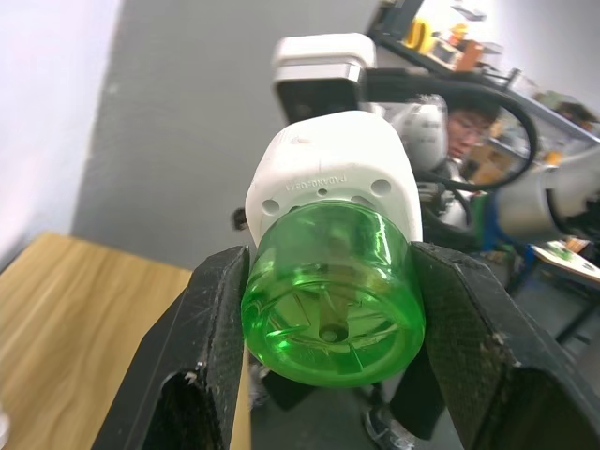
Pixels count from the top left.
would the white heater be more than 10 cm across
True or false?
False
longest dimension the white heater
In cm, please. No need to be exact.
8
